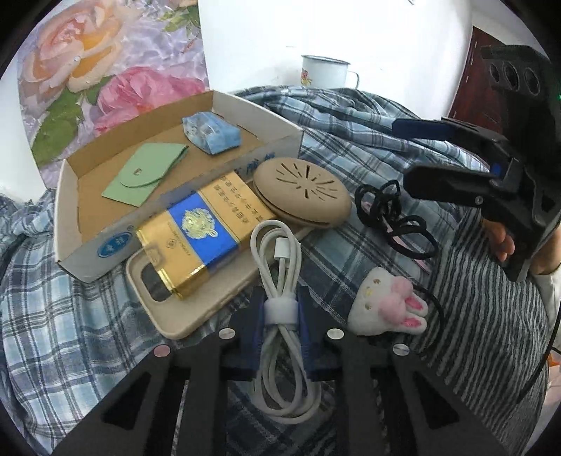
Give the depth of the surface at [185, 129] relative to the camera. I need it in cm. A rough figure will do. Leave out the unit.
23
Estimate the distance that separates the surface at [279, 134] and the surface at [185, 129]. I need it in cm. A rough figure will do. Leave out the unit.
12
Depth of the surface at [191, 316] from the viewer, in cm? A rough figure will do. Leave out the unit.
12
